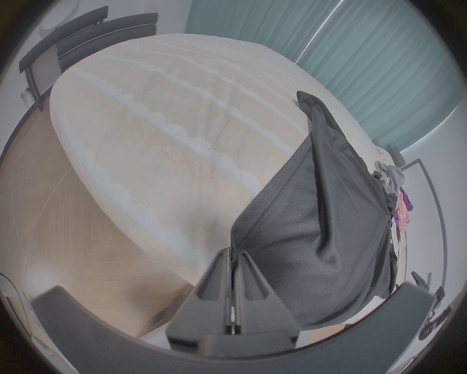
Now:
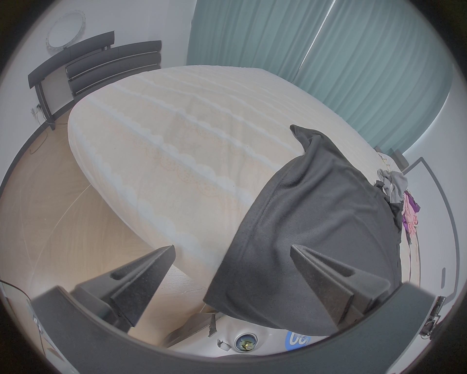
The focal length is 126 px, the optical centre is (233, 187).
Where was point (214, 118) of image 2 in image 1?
[198, 78]
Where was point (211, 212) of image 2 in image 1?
[176, 180]
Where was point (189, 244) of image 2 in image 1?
[145, 221]
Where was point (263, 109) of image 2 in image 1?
[259, 77]
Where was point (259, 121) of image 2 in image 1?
[252, 87]
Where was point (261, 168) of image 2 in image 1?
[249, 133]
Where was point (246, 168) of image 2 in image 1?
[230, 131]
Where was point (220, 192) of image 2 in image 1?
[191, 156]
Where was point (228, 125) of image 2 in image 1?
[213, 85]
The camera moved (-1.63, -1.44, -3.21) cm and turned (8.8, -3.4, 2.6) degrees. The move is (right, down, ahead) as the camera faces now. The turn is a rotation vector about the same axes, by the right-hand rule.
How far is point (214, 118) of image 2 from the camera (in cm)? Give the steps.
Match in image 1: (198, 78)
Lens distortion: too large to triangulate
Depth by eye ≈ 21.1 cm
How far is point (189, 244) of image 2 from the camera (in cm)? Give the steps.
Match in image 1: (145, 221)
Lens distortion: too large to triangulate
Depth by eye ≈ 11.1 cm
